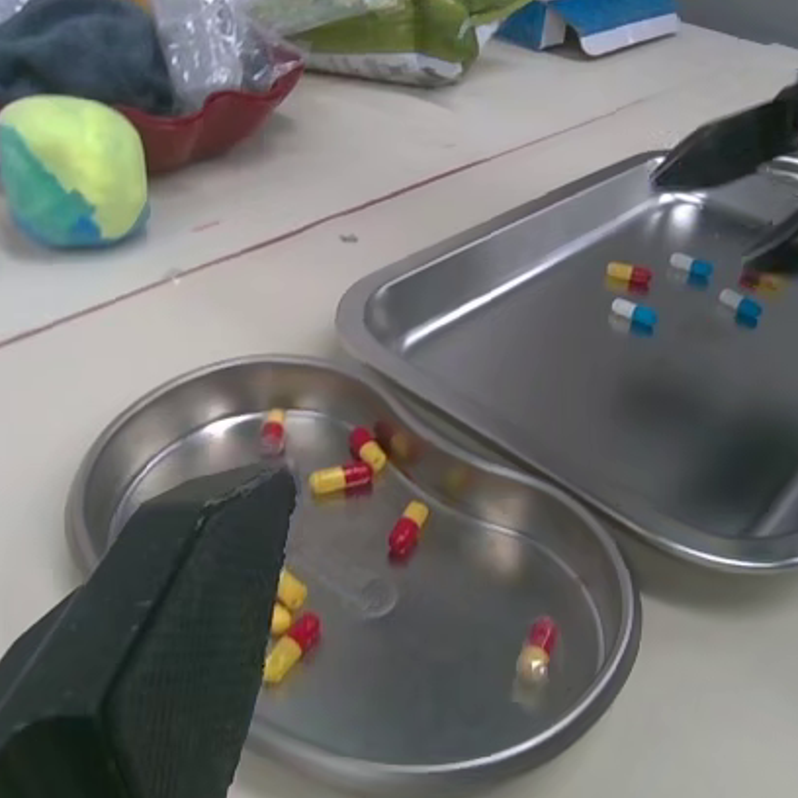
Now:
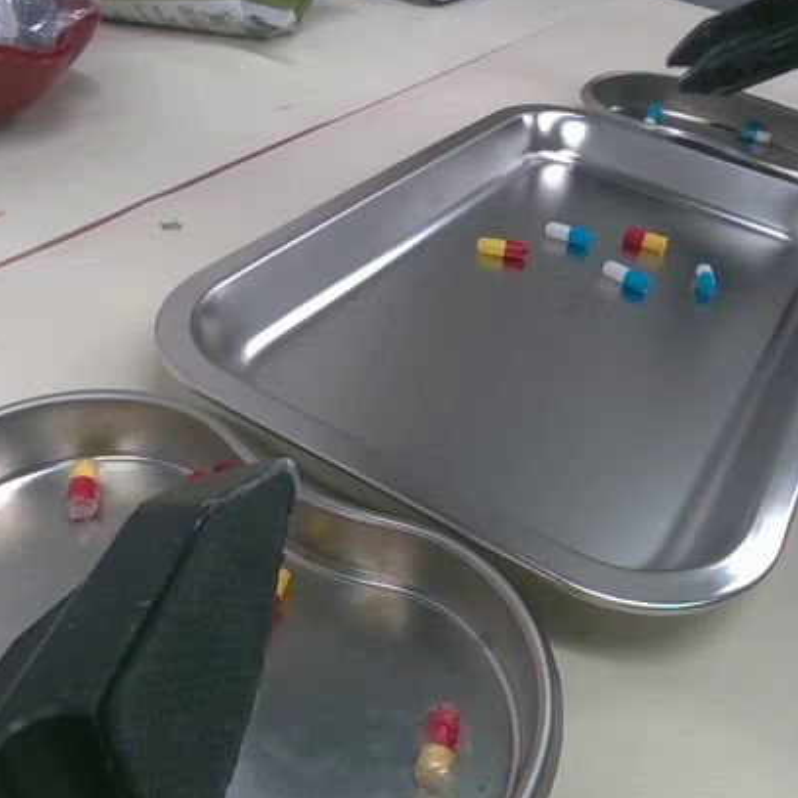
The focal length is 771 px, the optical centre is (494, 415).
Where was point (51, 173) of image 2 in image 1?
[256, 192]
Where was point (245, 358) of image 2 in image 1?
[406, 343]
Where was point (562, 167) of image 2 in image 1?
[692, 206]
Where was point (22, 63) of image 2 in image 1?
[243, 104]
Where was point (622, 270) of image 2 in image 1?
[737, 298]
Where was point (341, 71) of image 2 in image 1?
[498, 116]
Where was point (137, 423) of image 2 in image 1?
[318, 385]
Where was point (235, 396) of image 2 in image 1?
[398, 371]
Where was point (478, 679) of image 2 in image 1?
[575, 607]
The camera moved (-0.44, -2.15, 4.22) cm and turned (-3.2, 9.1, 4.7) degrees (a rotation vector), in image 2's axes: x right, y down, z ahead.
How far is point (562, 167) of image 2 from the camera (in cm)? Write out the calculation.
Same point in image 1: (692, 206)
Lens distortion: small
Corrected for the turn = (692, 206) rotated by (3.2, -9.1, -4.7) degrees = (549, 155)
Disparity in x = 549 - 562 = -13 px
Pixels from centre = 549 - 494 = 55 px
Depth = (focal length * move right - pixels from centre * move ahead) / disparity = (771 * (-0.44) - 55 * 4.22) / (-13) = (-339.24 - 232.1) / (-13) = -571.34 / (-13) = 43.9 cm
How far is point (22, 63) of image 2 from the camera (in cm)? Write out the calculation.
Same point in image 1: (243, 104)
Lens distortion: too large to triangulate
Depth by eye ≈ 34.5 cm
